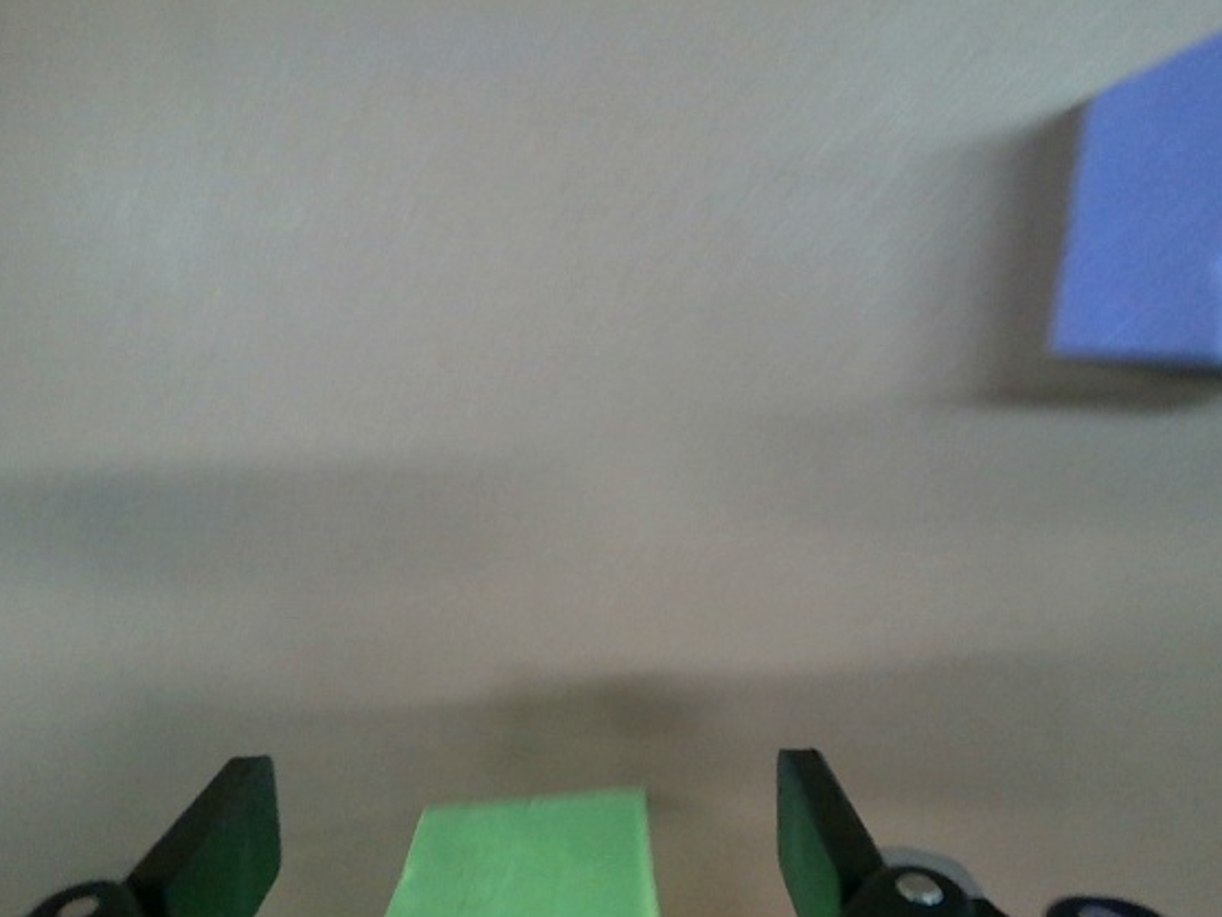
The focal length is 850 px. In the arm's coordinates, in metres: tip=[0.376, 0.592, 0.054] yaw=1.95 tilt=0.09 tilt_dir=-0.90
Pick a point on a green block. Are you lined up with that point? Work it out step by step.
Green block: at (523, 885)
Going straight down, the gripper lands at: (561, 651)
Offset right in the picture ≈ -0.001 m
Offset up in the picture ≈ -0.022 m
Picture right, in the arm's axes = (cos(yaw), sin(yaw)) = (cos(1.95), sin(1.95)) = (-0.370, 0.929)
Picture up, in the arm's axes = (-sin(yaw), cos(yaw)) = (-0.929, -0.370)
Move = offset right × picture right + offset up × picture up = -0.001 × (-0.370, 0.929) + (-0.022) × (-0.929, -0.370) = (0.021, 0.007) m
Target = tip + move = (0.376, 0.592) + (0.021, 0.007) = (0.397, 0.599) m
Distance to move = √(0.021² + 0.007²) = 0.022 m
Lined up (within 0.02 m)? 0.022 ≥ 0.02, so no
